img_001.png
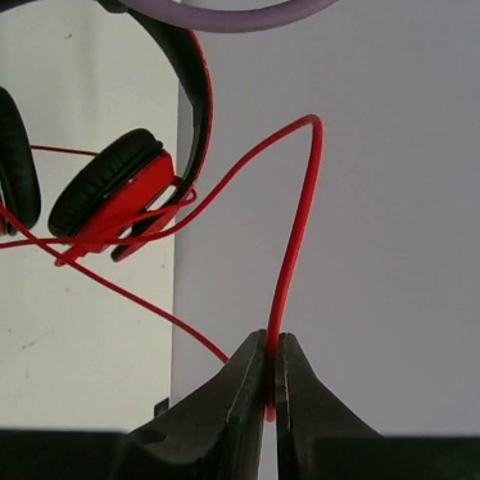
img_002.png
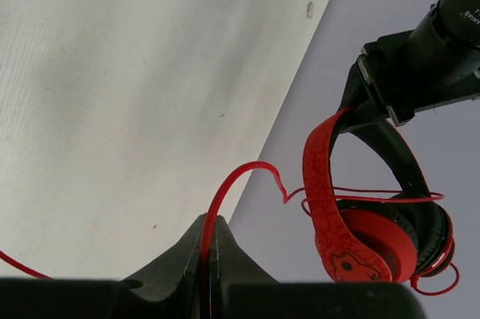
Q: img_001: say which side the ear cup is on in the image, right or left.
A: left
